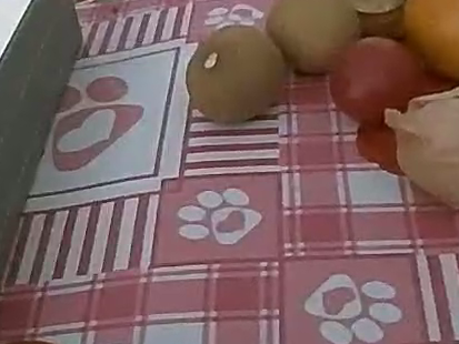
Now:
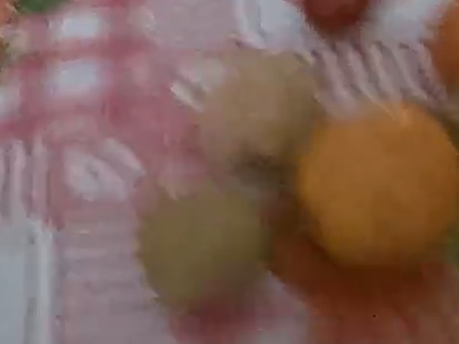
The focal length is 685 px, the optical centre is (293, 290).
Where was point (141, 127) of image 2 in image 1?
out of view
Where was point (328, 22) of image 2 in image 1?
out of view
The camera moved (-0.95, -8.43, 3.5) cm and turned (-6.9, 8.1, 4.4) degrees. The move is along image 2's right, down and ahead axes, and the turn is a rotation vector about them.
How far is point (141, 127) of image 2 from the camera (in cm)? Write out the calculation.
Same point in image 1: out of view, so can't triangulate
Depth ≈ 17.3 cm
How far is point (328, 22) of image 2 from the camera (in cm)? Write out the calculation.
Same point in image 1: out of view, so can't triangulate
Depth ≈ 18.4 cm
